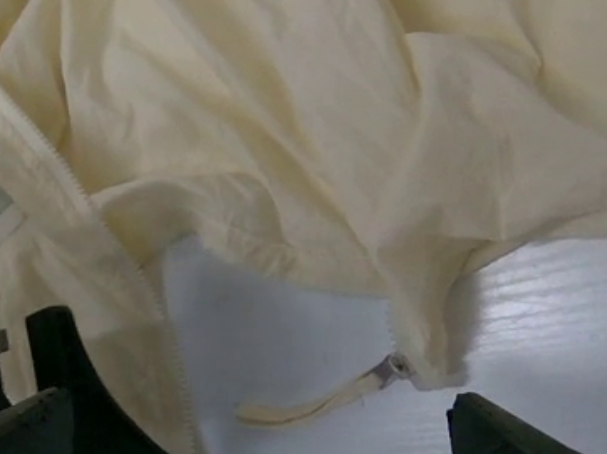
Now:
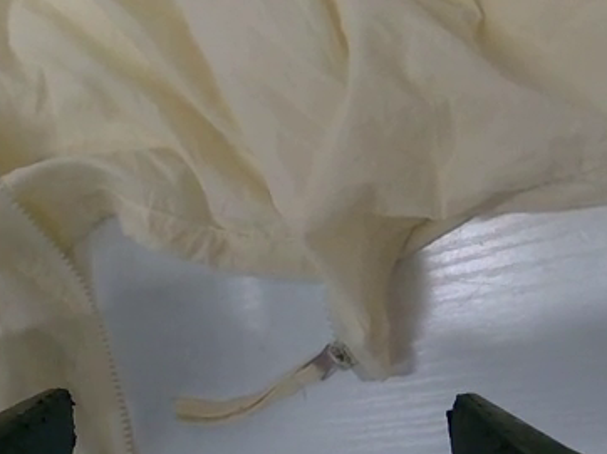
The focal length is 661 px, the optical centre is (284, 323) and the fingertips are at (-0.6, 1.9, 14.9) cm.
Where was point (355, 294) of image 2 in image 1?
[418, 305]
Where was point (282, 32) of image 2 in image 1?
[361, 73]
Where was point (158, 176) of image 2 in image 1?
[237, 197]
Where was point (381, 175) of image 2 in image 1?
[447, 199]
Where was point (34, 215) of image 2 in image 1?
[116, 230]
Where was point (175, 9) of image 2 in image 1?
[263, 51]
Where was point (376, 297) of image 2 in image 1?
[436, 310]
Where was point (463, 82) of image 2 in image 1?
[524, 119]
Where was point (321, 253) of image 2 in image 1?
[389, 267]
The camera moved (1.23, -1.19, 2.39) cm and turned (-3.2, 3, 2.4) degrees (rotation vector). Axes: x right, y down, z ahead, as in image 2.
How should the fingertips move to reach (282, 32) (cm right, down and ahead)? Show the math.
Same point in image 1: (361, 73)
Lens distortion: small
Corrected for the turn = (361, 73) rotated by (3.2, -3, -2.4) degrees = (316, 29)
Shift in x = 316 - 282 = 34 px
Pixels from centre = 316 - 284 = 32 px
Depth = (focal length * move right - pixels from centre * move ahead) / shift = (661 * 1.23 - 32 * 2.39) / 34 = (813.03 - 76.48) / 34 = 736.55 / 34 = 21.7 cm
Right of the camera = (x - centre x) * depth / focal length = (282 - 284) * 21.7 / 661 = -0.1 cm
Down from the camera = (y - centre y) * depth / focal length = (32 - 323) * 21.7 / 661 = -9.6 cm
Offset = (right, down, depth) - fingertips = (-0.1, -9.6, 21.7) - (-0.6, 1.9, 14.9) = (0.5, -11.5, 6.8) cm
Would closing now pinch that exact spot? no
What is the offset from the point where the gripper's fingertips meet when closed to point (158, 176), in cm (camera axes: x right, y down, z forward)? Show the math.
Same point in image 1: (237, 197)
Lens distortion: small
Corrected for the turn = (237, 197) rotated by (3.2, -3, -2.4) degrees = (195, 160)
Shift in x = 195 - 158 = 37 px
Pixels from centre = 195 - 284 = -89 px
Depth = (focal length * move right - pixels from centre * move ahead) / shift = (661 * 1.23 - (-89) * 2.39) / 37 = (813.03 - (-212.71)) / 37 = 1025.74 / 37 = 27.7 cm
Right of the camera = (x - centre x) * depth / focal length = (158 - 284) * 27.7 / 661 = -5.3 cm
Down from the camera = (y - centre y) * depth / focal length = (176 - 323) * 27.7 / 661 = -6.2 cm
Offset = (right, down, depth) - fingertips = (-5.3, -6.2, 27.7) - (-0.6, 1.9, 14.9) = (-4.7, -8.1, 12.8) cm
Would closing now pinch that exact spot? no
